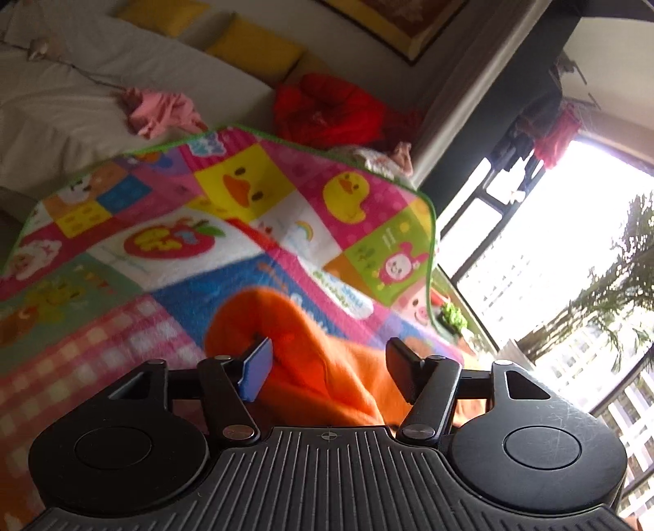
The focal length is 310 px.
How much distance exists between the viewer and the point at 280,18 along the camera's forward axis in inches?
40.18

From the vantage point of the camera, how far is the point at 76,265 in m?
0.28

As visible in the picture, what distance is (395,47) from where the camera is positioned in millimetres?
1136

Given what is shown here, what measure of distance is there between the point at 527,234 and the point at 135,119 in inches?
116.64

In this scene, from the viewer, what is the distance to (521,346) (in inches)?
63.08

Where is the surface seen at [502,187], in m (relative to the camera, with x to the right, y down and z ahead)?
(1.853, -0.863, 2.748)

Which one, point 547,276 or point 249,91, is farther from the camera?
point 547,276

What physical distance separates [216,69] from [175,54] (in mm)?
198

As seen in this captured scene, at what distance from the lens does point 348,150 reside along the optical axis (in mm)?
934

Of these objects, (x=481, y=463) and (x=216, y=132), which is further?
(x=216, y=132)

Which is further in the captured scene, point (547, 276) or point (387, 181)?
point (547, 276)

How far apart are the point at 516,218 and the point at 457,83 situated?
207.6 centimetres

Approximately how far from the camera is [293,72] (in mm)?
1120

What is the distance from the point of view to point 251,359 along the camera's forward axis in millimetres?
101

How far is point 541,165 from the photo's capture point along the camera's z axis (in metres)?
2.29

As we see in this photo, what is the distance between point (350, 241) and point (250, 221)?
23.6 cm

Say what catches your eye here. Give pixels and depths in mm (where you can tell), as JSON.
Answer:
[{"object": "white sofa", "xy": [61, 102]}, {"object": "colourful patchwork play mat", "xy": [172, 245], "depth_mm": 336}, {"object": "bright window", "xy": [572, 253]}, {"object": "pink garment", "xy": [160, 114], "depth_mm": 713}, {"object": "orange fleece garment", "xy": [323, 368]}]

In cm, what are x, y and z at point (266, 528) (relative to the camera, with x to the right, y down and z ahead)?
(-1.0, 4.2, 3.6)
